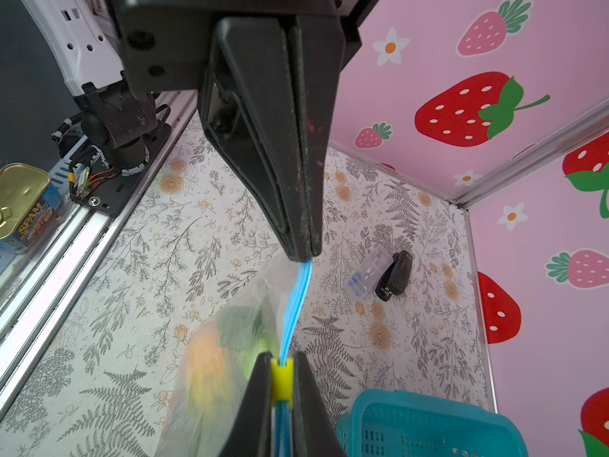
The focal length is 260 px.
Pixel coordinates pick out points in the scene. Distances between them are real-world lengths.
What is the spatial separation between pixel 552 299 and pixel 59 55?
835 millimetres

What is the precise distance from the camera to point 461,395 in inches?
19.64

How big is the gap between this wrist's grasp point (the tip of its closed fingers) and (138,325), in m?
0.34

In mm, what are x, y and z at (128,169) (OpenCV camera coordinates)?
(-291, -92, 397)

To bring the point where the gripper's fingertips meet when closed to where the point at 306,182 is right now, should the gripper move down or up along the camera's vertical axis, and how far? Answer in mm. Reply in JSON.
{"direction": "up", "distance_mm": 64}

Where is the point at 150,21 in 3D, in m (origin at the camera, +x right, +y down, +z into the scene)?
(-0.044, -0.055, 0.067)

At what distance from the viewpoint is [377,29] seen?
484 millimetres

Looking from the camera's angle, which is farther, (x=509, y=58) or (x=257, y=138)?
(x=509, y=58)

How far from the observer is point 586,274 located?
49.5cm

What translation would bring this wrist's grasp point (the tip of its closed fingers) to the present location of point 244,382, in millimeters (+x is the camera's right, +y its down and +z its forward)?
(-35, 57, 91)

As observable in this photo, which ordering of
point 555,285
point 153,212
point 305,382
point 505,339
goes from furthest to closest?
point 505,339 → point 555,285 → point 153,212 → point 305,382

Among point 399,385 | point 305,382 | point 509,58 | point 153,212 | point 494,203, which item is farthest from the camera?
point 494,203

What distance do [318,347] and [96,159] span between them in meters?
0.47

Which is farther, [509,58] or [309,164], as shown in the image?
[509,58]

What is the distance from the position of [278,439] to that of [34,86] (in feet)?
2.09

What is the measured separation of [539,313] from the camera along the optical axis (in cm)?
53.5

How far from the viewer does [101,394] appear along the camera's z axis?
29.7 cm

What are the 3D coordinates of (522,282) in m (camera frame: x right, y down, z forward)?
(0.450, 0.104, 0.580)

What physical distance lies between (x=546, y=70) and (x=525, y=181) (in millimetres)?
231

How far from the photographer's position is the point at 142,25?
0.221 ft

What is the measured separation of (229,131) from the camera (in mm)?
116

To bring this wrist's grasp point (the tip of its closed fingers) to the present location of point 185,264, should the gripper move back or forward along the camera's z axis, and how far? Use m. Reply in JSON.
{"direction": "forward", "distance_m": 0.299}

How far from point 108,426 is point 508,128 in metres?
0.85

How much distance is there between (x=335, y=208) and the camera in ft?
1.84

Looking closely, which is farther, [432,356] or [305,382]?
[432,356]

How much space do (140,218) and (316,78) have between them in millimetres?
409

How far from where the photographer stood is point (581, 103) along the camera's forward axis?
536mm
